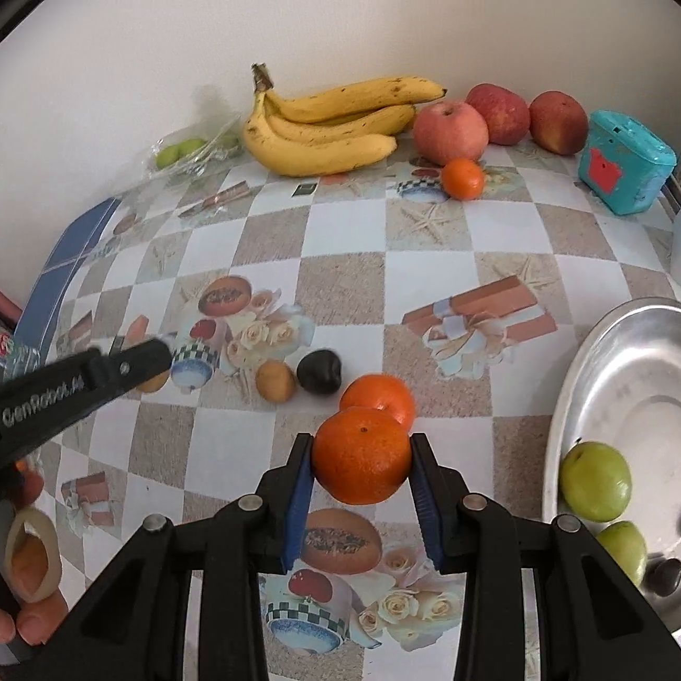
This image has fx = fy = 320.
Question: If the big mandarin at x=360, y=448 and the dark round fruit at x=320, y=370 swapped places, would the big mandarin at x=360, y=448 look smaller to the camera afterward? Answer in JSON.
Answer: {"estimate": "yes"}

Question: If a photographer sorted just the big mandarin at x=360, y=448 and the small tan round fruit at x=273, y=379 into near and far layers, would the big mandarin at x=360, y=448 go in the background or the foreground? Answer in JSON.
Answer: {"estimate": "the foreground"}

